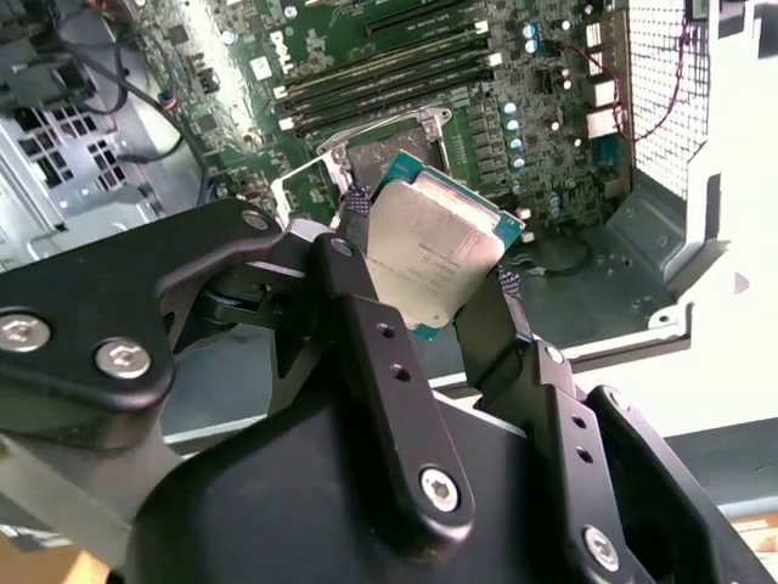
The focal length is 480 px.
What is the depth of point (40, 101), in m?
0.275
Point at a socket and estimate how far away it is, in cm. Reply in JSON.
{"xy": [392, 136], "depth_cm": 35.4}
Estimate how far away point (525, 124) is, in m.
0.350
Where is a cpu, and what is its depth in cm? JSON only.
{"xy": [432, 250], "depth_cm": 14.2}
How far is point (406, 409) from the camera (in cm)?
7.2
